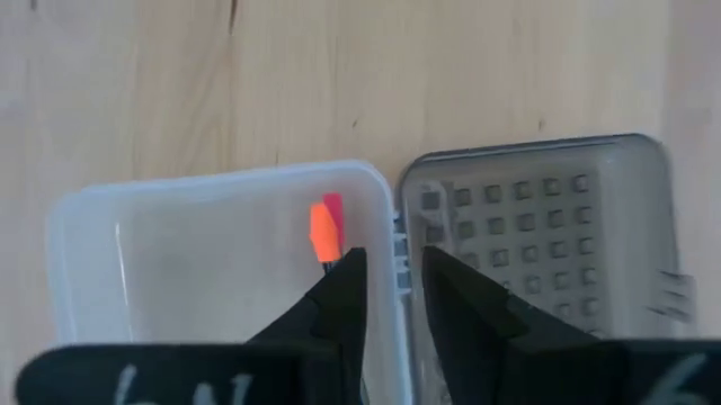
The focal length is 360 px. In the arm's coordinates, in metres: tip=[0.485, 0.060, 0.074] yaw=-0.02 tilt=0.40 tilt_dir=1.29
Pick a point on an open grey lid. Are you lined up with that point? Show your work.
Open grey lid: pixel (541, 237)
Going straight down, the gripper lands at: (367, 243)
Offset right in the image ≈ 0.092 m
Offset up in the image ≈ 0.002 m
Image right, in the arm's axes = (cos(yaw), sin(yaw)) = (cos(-0.02), sin(-0.02)) = (1.000, -0.020)
Image up, in the arm's axes = (-sin(yaw), cos(yaw)) = (0.020, 1.000)
Move = offset right · image right + offset up · image up = 0.092 · (1.000, -0.020) + 0.002 · (0.020, 1.000) = (0.092, 0.000) m
Target = tip + move = (0.485, 0.060) + (0.092, 0.000) = (0.577, 0.060) m
Distance to move = √(0.092² + 0.000²) = 0.092 m
Lined up (within 0.02 m)? 0.092 ≥ 0.02, so no
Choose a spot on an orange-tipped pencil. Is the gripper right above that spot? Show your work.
Orange-tipped pencil: pixel (325, 230)
Going straight down, the gripper lands at: (367, 243)
Offset right in the image ≈ -0.020 m
Offset up in the image ≈ 0.007 m
Image right, in the arm's axes = (cos(yaw), sin(yaw)) = (cos(-0.02), sin(-0.02)) = (1.000, -0.020)
Image up, in the arm's axes = (-sin(yaw), cos(yaw)) = (0.020, 1.000)
Move = offset right · image right + offset up · image up = -0.020 · (1.000, -0.020) + 0.007 · (0.020, 1.000) = (-0.020, 0.007) m
Target = tip + move = (0.485, 0.060) + (-0.020, 0.007) = (0.465, 0.067) m
Distance to move = √((-0.020)² + 0.007²) = 0.021 m
Lined up (within 0.02 m)? 0.021 ≥ 0.02, so no
